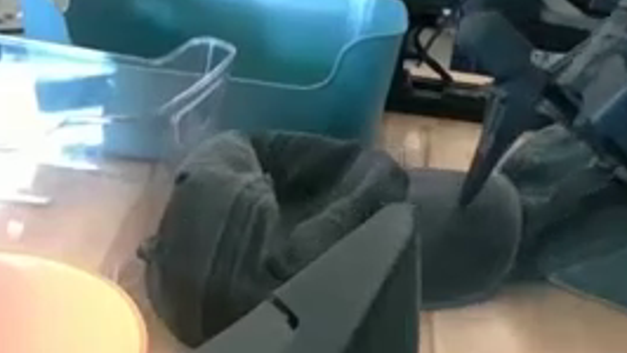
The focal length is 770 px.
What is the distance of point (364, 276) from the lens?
0.082m

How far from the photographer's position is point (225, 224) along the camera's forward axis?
33.4cm

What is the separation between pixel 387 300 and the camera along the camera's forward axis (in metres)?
0.080

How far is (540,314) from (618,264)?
0.054 m

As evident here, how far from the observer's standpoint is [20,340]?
23.1 centimetres

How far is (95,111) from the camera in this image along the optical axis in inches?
17.63

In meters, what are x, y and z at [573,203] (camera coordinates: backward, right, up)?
(-0.390, 0.137, -0.015)

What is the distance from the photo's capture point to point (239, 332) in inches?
2.88

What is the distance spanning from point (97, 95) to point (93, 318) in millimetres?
249

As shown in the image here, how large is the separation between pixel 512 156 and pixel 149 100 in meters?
0.202

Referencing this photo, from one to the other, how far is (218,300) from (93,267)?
0.245 ft

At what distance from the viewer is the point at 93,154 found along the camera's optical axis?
1.491 ft

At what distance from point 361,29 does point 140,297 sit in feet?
0.939

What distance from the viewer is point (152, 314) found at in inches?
13.81

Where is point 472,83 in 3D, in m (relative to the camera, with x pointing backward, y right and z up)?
(-0.599, 0.127, 0.074)

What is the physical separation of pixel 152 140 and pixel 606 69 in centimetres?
25.2

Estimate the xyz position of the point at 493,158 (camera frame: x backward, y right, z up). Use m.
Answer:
(-0.394, 0.094, 0.009)

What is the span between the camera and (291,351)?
6.8 centimetres
